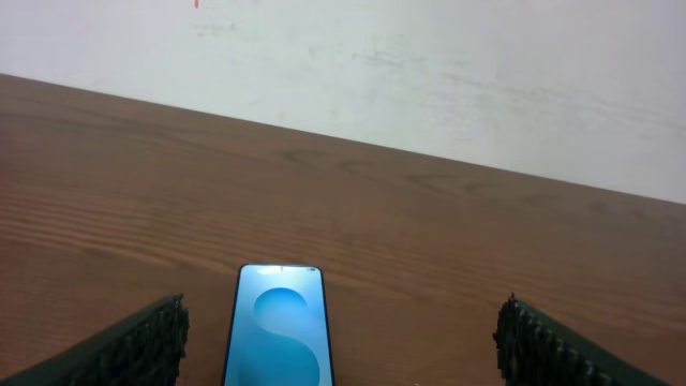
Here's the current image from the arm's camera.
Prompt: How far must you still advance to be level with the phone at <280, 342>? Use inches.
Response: 4.4 in forward.

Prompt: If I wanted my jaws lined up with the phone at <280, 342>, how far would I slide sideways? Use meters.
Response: Close to 0.048 m to the left.

